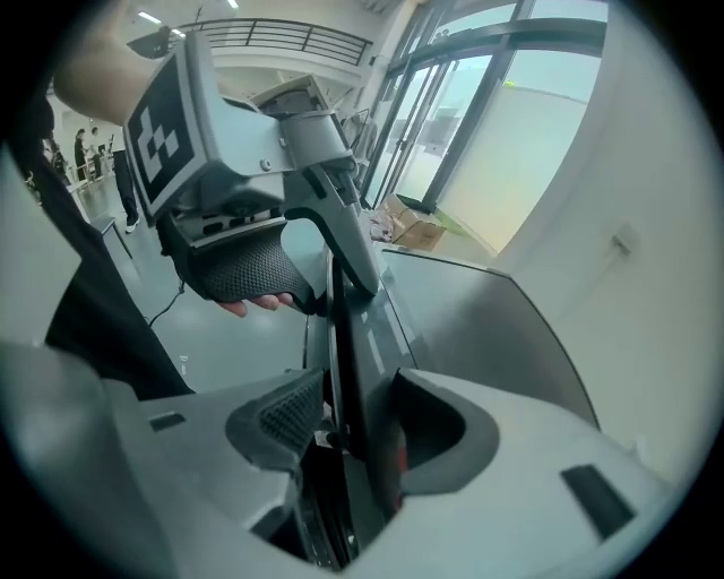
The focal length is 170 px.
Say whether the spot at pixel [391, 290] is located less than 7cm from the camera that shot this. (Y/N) N
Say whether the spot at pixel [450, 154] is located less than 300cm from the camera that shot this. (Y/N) Y
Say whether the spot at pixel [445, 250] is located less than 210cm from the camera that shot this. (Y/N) Y
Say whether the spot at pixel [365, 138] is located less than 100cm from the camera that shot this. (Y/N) N
